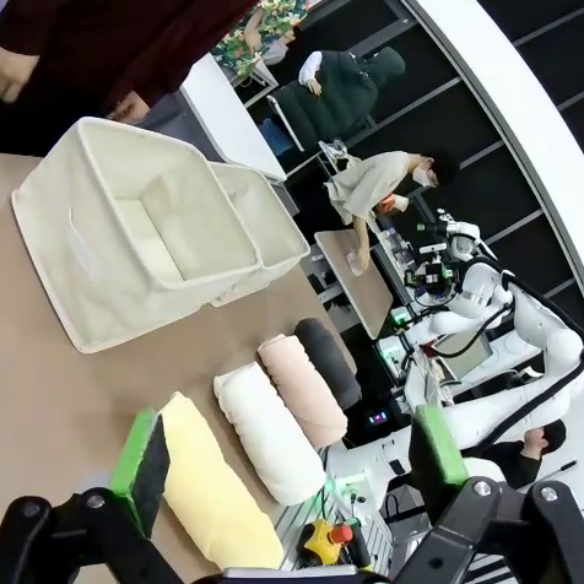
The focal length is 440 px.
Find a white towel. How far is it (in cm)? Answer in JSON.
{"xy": [287, 464], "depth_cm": 57.8}
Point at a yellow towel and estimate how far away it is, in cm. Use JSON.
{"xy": [211, 501], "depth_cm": 42.7}
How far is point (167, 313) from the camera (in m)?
0.517
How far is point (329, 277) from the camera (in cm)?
237.5
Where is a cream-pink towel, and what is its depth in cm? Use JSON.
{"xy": [306, 394], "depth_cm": 75.5}
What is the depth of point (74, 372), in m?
0.424
